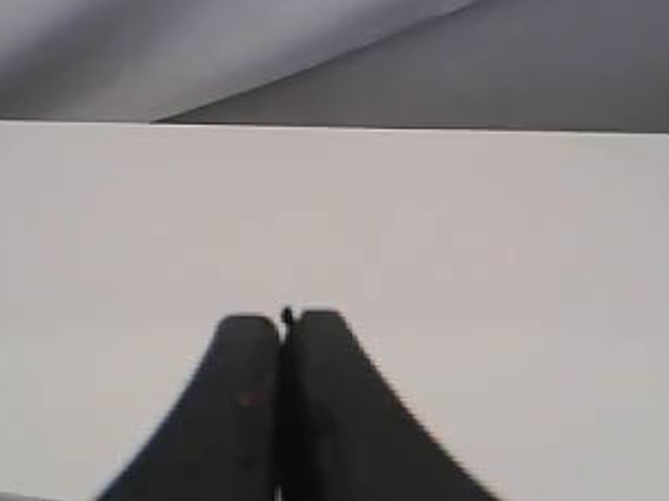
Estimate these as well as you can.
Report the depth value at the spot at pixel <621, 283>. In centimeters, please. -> 54.8 cm
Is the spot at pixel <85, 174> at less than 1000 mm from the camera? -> yes
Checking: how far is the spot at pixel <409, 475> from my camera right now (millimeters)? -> 85 mm
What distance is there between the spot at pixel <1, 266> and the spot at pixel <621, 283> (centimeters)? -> 30.0 cm
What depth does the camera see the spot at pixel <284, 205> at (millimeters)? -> 596 mm
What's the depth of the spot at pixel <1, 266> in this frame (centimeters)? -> 52.5 cm
